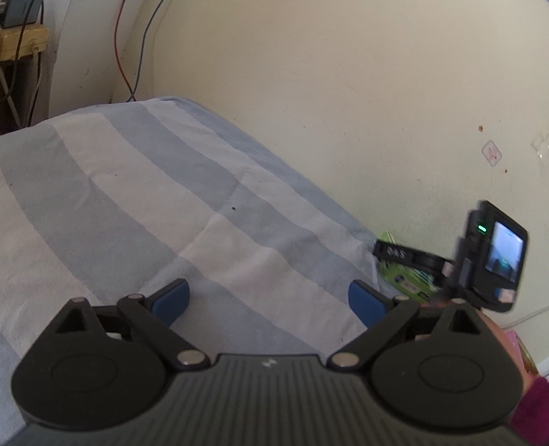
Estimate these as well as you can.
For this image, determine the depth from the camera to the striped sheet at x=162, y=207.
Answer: 18.5 cm
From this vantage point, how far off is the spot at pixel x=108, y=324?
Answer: 7.7 cm
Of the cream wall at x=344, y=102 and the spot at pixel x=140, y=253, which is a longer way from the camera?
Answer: the cream wall at x=344, y=102
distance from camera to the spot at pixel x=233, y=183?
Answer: 25.5 cm
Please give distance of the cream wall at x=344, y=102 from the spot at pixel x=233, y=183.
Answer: 17.5 cm
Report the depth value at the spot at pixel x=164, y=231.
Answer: 17.2 cm
